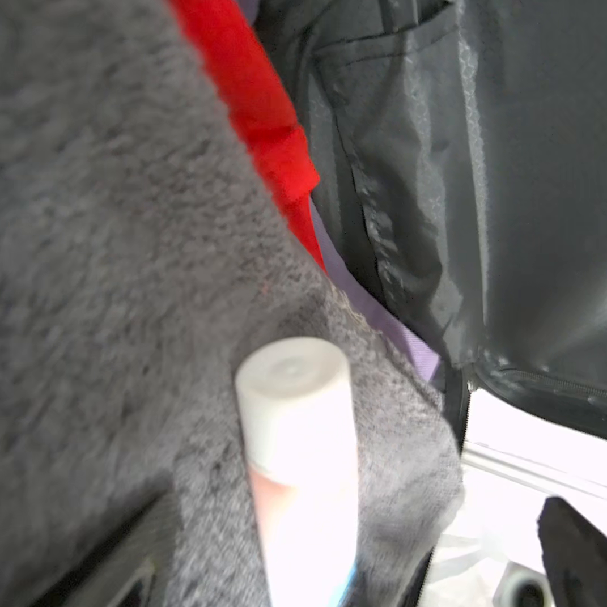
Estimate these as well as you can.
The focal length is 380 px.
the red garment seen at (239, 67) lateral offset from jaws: left: 2.5 cm
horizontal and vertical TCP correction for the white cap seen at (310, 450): left: 1.1 cm, up: 0.7 cm
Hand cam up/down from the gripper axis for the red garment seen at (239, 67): up
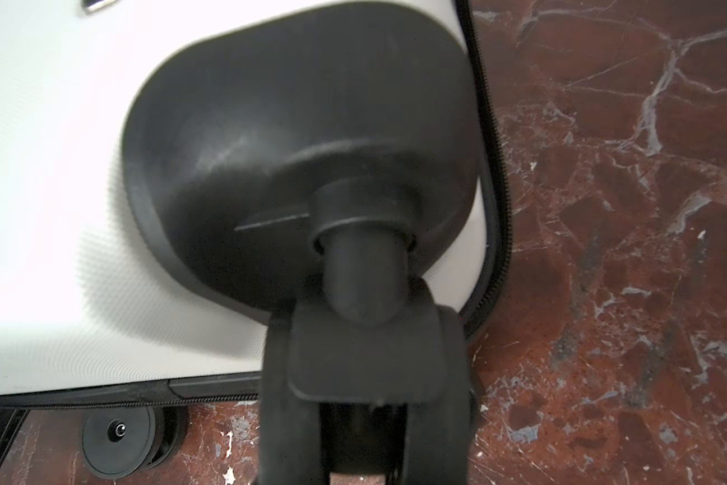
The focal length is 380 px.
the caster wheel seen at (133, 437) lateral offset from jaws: left: 14.7 cm
